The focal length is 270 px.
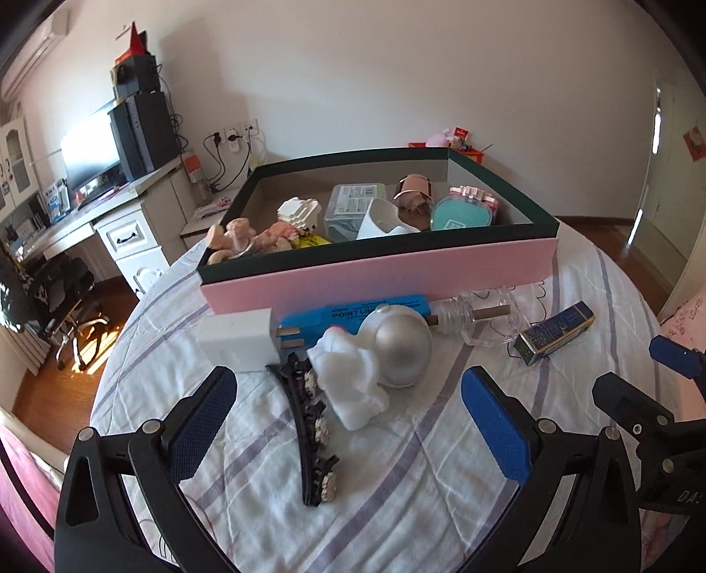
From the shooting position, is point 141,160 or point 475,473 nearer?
point 475,473

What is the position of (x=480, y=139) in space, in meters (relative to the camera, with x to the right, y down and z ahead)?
(0.743, -0.834, 1.203)

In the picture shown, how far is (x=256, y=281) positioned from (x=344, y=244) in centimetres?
6.2

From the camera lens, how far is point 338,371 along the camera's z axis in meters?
0.116

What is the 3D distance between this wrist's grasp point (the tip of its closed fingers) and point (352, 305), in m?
0.061

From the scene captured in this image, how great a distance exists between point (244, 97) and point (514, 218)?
4.238 feet

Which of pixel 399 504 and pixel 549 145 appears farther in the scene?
pixel 549 145

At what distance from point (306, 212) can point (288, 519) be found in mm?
229

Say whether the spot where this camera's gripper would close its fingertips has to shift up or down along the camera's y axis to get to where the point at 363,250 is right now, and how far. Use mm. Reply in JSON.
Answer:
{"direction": "up", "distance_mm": 59}

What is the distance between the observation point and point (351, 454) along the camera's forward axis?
4.74 inches

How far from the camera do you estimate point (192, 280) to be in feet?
0.800

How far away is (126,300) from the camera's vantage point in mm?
1379

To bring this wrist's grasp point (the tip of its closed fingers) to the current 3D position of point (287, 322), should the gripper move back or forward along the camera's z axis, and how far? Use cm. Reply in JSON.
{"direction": "forward", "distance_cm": 4.7}

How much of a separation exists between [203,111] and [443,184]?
4.117 ft

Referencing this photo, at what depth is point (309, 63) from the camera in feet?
2.986

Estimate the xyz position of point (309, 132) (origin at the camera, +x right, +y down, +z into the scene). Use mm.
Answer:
(-177, -753, 1140)

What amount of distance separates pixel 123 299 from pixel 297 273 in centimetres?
192.4

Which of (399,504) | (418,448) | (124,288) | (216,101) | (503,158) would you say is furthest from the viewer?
(124,288)

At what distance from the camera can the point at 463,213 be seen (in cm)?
21.9

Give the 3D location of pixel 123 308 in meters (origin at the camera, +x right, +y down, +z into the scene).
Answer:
(-1.458, 0.119, 1.330)

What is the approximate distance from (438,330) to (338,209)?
143 millimetres

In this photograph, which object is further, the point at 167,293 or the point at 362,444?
the point at 167,293

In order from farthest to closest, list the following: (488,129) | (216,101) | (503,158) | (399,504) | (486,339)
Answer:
(503,158)
(488,129)
(216,101)
(486,339)
(399,504)

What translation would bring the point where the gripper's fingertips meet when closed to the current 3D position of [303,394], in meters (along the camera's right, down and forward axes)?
(-0.024, 0.023, 0.012)

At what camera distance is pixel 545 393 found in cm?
12.6

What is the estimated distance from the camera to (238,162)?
1.159 metres

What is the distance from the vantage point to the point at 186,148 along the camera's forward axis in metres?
1.066
